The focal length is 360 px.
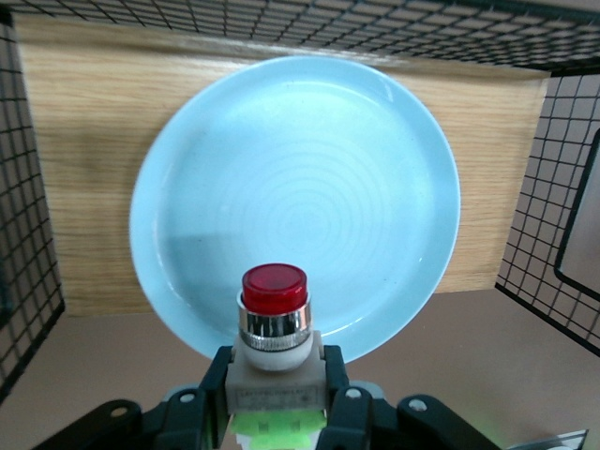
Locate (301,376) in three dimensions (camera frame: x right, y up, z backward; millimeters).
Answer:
(-1, -53, -131)

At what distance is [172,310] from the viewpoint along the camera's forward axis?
0.20 meters

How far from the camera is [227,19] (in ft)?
0.49

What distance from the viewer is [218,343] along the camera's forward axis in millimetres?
214

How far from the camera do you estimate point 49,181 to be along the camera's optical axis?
0.18 m

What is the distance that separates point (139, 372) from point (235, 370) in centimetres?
34.2

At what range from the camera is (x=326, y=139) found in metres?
0.21

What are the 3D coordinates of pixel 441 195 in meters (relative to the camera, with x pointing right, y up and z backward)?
(0.090, 0.022, -0.236)

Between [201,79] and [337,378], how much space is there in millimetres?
155

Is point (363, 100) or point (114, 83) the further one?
point (363, 100)

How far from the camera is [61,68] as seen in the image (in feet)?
0.56

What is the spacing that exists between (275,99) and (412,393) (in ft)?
1.70

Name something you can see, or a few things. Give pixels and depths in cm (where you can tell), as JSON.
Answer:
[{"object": "plate", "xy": [309, 187], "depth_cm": 21.7}, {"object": "rack", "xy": [16, 178]}]

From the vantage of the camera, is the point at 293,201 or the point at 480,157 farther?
the point at 480,157

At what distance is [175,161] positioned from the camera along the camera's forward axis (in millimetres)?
187

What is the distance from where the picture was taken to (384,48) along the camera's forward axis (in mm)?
197

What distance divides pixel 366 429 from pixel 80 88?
0.624 ft

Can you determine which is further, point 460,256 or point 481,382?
point 481,382
